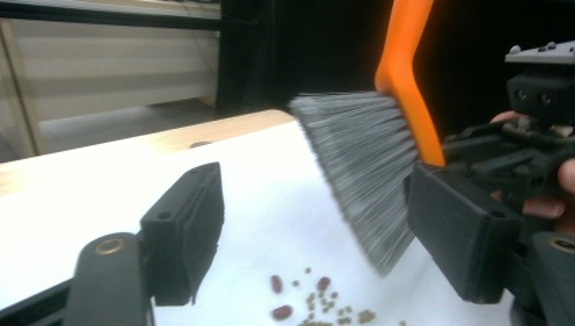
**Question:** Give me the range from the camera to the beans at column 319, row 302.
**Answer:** Roughly 9.9 in from the viewpoint.

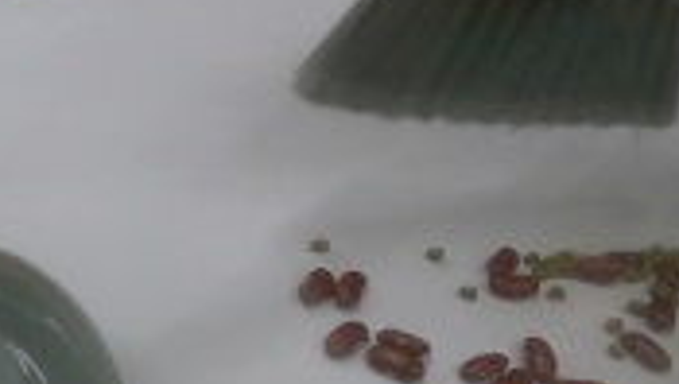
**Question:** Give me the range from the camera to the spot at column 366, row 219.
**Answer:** Roughly 11.9 in from the viewpoint.

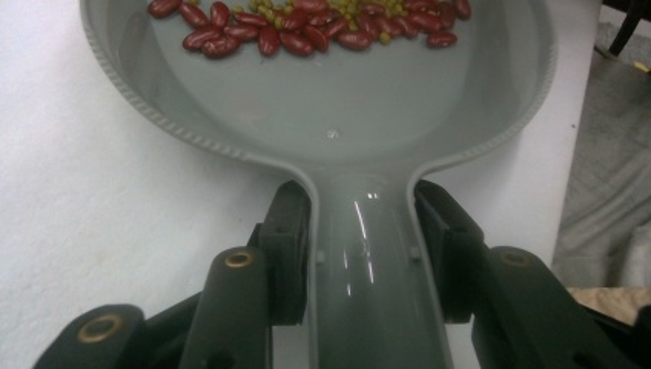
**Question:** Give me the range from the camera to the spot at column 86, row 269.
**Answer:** Roughly 4.1 in from the viewpoint.

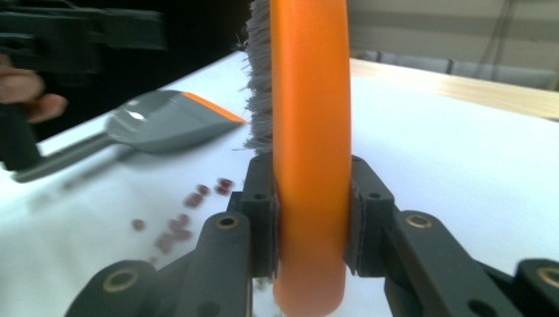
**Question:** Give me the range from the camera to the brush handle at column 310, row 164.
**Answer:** Roughly 3.1 in from the viewpoint.

